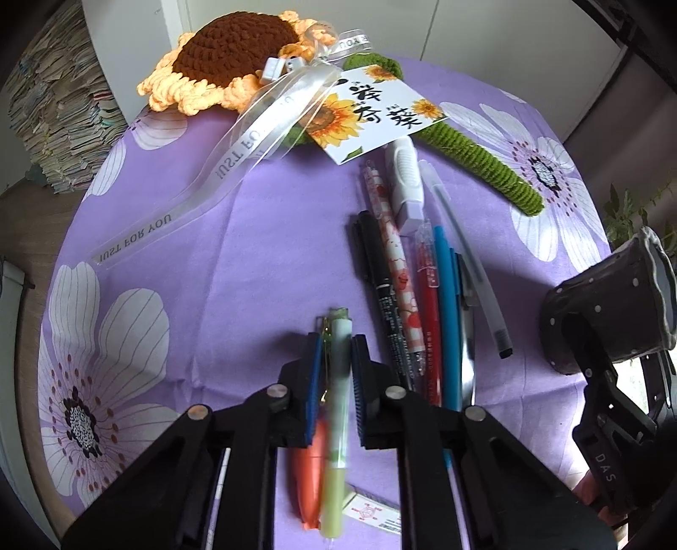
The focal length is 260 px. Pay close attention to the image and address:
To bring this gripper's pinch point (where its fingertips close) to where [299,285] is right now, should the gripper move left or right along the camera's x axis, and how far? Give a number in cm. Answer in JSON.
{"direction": "left", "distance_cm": 2.2}

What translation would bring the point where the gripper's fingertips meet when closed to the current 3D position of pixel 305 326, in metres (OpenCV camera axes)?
(-0.017, -0.009, 0.001)

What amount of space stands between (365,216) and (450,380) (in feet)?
0.343

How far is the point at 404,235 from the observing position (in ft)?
0.507

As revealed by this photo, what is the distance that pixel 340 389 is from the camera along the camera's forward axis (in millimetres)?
113

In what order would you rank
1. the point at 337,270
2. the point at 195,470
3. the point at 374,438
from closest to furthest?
1. the point at 195,470
2. the point at 374,438
3. the point at 337,270

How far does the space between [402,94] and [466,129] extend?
8.8cm

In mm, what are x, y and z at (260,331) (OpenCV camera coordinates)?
(-41, 29, 128)

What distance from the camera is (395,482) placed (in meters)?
0.104

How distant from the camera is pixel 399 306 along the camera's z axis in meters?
0.133

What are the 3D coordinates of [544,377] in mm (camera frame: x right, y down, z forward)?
(143, 70, 129)

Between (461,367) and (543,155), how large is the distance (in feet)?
0.964

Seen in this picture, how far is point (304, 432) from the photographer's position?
63mm

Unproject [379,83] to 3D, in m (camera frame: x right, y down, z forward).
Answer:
(0.033, -0.161, 0.171)

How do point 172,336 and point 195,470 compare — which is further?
point 172,336

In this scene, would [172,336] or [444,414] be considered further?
[172,336]

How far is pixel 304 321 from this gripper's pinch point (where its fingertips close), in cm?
2.1

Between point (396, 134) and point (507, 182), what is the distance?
0.098 metres

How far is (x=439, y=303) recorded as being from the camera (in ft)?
0.448

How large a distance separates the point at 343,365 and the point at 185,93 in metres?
0.234

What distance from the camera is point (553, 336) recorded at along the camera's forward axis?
12.3cm

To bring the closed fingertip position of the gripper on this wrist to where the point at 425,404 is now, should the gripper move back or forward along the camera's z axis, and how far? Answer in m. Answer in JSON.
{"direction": "back", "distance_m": 0.063}

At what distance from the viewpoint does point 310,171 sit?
0.554 feet

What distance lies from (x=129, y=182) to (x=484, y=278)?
0.278 metres

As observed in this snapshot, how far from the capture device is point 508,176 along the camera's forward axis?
16.4cm

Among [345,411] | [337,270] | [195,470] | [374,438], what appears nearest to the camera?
[195,470]

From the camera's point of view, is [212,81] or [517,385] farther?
[212,81]
